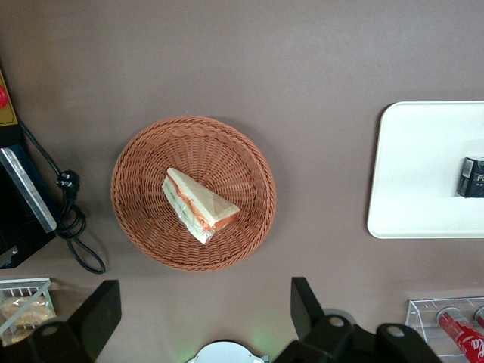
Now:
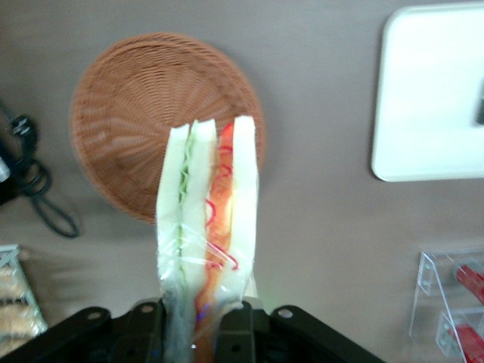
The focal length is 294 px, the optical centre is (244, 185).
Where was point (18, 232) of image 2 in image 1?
[51, 266]
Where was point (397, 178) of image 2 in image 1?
[388, 236]
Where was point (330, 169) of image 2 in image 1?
[330, 226]
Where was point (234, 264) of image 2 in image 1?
moved
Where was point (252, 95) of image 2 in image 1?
[268, 169]
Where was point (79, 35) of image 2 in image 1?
[123, 108]
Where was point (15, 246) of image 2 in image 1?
[47, 278]
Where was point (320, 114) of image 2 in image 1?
[324, 180]
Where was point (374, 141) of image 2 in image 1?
[370, 204]
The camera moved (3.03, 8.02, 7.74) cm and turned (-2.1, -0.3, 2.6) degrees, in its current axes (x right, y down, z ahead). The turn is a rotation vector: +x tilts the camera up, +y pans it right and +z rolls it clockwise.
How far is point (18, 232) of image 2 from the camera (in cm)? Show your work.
Match in image 1: (51, 266)
Lens distortion: small
With the camera's turn undone = (51, 266) rotated by (2.1, 0.3, -2.6) degrees = (59, 263)
Parallax in x = 59 - 18 = 41 px
Pixels from centre = 59 - 244 = -185 px
Depth = (focal length · move right - pixels from centre · move ahead) / parallax = (294 · 3.03 - (-185) · 7.74) / 41 = (890.82 - (-1431.9)) / 41 = 2322.72 / 41 = 56.7 cm
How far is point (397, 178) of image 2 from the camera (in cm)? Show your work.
Match in image 1: (388, 236)
Lens distortion: small
With the camera's turn undone = (388, 236) rotated by (2.1, 0.3, -2.6) degrees = (391, 219)
Parallax in y = 219 - 178 = 41 px
Pixels from centre = 219 - 185 = 34 px
Depth = (focal length · move down - pixels from centre · move ahead) / parallax = (294 · 8.02 - 34 · 7.74) / 41 = (2357.88 - 263.16) / 41 = 2094.72 / 41 = 51.1 cm
